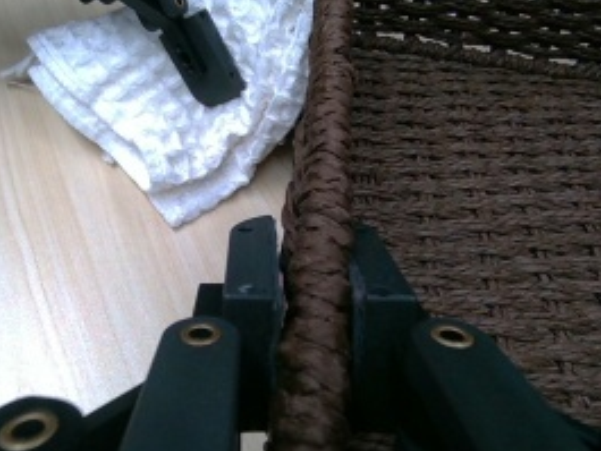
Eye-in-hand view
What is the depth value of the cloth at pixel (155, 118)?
214 millimetres from the camera.
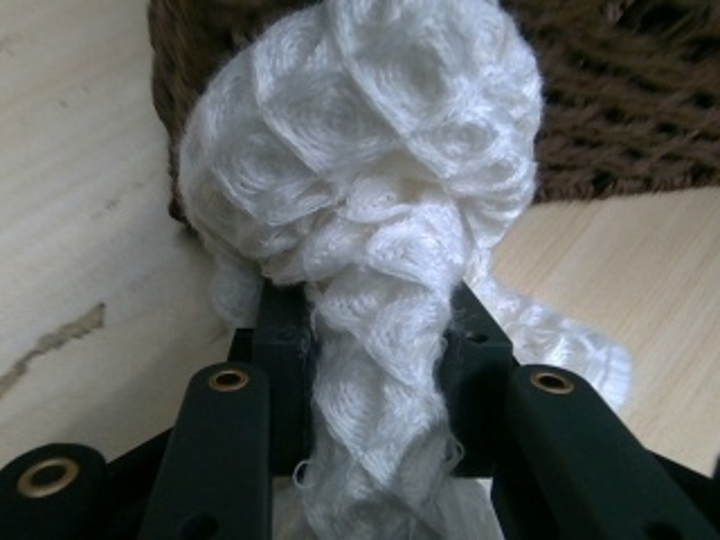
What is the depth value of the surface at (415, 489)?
72 millimetres from the camera.
